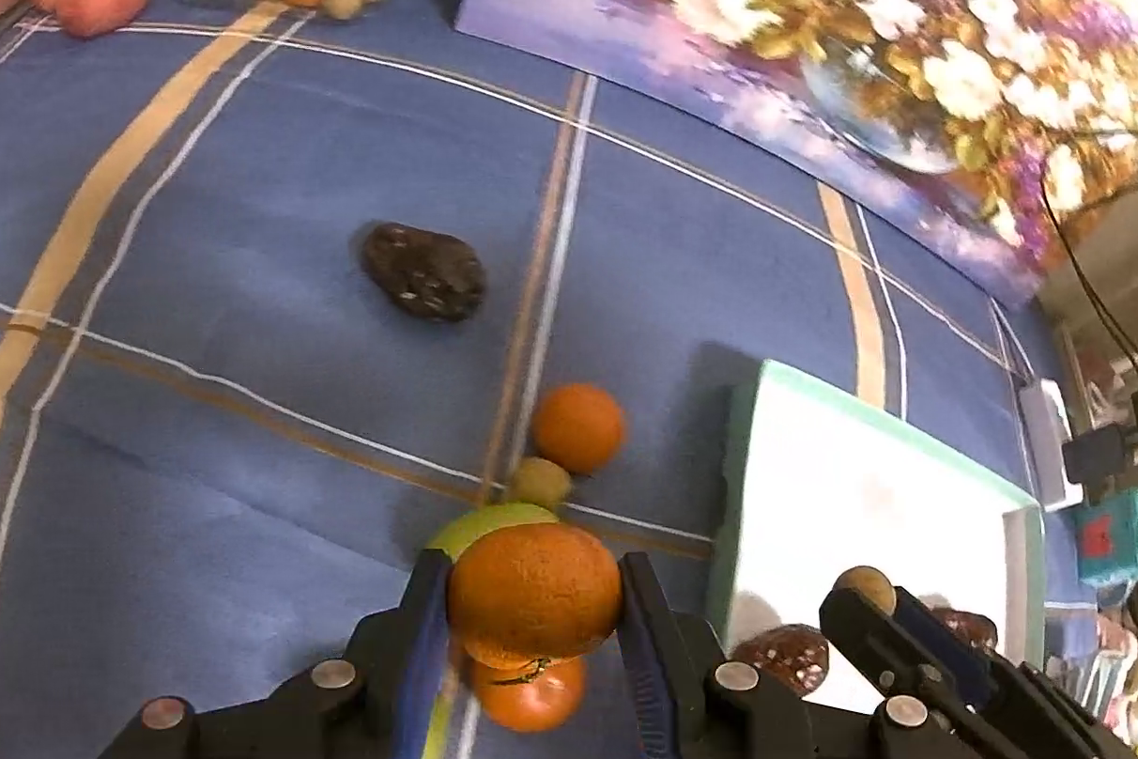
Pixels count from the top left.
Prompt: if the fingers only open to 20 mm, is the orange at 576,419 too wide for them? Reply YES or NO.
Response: YES

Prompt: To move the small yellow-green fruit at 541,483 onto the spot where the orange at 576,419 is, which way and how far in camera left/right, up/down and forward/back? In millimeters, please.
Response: Right by 14 mm, up by 23 mm, forward by 9 mm

